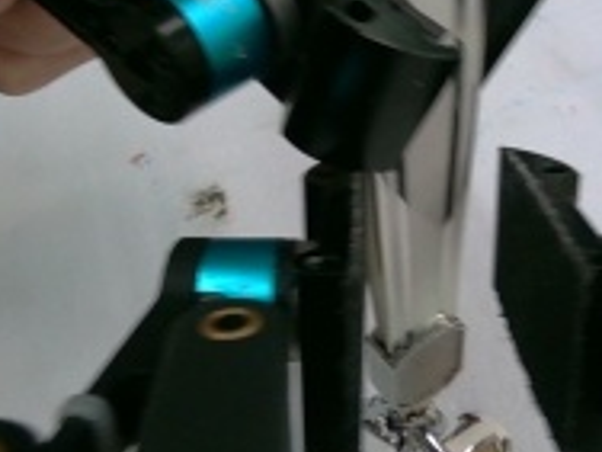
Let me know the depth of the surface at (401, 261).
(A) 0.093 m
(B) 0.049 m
A
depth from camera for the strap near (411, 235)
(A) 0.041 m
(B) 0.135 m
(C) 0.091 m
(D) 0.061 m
C
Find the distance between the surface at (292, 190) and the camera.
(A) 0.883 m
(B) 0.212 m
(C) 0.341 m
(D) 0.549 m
C
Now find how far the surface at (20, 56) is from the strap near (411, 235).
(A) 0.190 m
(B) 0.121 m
B
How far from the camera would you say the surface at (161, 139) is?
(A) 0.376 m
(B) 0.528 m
A
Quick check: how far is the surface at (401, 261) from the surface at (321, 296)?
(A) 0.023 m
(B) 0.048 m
A
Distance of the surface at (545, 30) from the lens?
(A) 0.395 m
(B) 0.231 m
A
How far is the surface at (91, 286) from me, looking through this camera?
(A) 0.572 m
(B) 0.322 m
B
